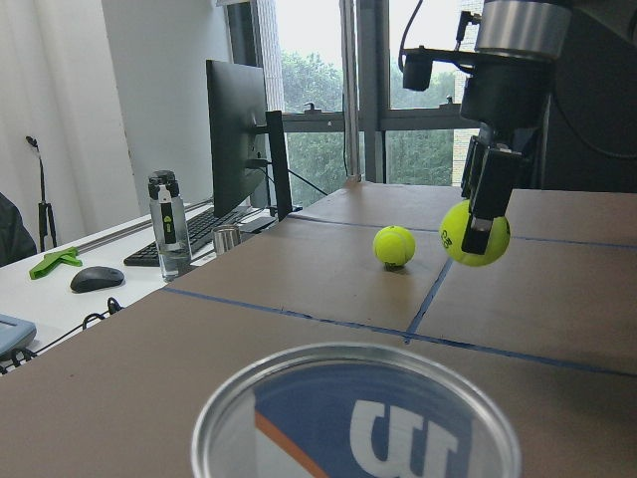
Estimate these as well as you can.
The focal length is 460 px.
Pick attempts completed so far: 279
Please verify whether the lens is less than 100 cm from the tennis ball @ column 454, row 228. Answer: Yes.
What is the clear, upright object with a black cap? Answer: A bottle
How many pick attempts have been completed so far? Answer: 279 pick attempts
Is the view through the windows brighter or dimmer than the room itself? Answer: The view through the windows is brighter than the room.
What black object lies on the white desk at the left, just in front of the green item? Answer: A computer mouse
